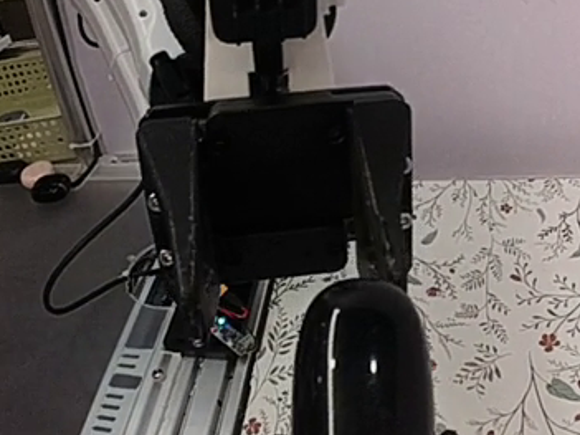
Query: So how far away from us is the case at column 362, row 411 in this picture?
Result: Its depth is about 7.8 cm.
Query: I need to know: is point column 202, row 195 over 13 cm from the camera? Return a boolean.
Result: true
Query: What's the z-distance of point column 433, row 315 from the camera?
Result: 47.7 cm or so.
